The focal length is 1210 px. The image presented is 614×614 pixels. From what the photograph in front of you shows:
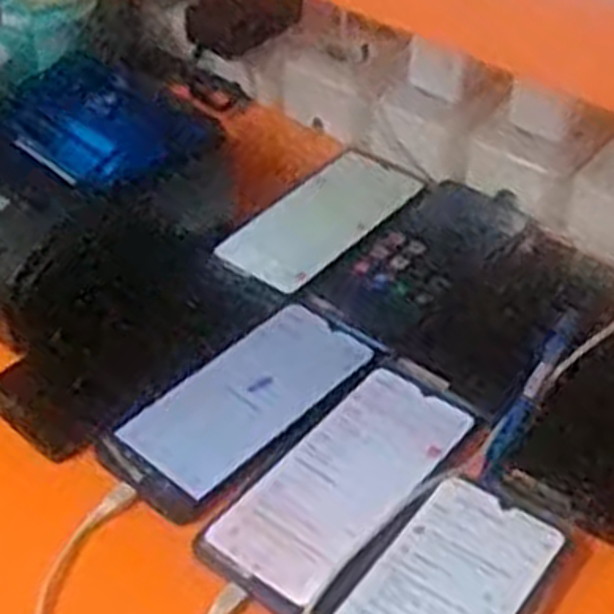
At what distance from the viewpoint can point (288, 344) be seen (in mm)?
719

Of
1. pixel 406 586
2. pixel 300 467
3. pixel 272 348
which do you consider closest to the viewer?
pixel 406 586

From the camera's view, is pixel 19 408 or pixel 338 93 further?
pixel 338 93

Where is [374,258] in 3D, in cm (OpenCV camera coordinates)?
(4.3, -3.2, 77.2)

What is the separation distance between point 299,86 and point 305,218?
13.6 centimetres

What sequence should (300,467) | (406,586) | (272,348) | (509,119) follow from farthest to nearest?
(509,119)
(272,348)
(300,467)
(406,586)

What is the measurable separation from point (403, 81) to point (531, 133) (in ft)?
0.335

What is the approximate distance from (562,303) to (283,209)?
195 millimetres

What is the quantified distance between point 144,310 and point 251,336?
0.226 ft

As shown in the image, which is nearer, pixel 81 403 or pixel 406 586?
pixel 406 586

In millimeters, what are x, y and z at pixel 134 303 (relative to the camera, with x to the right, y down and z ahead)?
(-105, -2, 740)

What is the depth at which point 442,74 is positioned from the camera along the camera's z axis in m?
0.827

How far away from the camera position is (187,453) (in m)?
0.668

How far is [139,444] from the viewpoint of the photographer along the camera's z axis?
0.675 meters

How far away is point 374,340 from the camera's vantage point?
28.76 inches

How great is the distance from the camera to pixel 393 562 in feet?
1.966

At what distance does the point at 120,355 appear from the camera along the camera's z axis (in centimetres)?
71.7

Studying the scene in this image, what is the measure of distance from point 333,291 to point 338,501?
0.552 ft

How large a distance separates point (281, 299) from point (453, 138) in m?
0.182

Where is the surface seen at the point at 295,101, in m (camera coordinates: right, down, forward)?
(-0.008, -0.152, 0.885)

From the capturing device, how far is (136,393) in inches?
27.61

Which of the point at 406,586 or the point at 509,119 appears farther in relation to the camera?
the point at 509,119

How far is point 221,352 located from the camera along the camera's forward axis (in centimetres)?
71.7
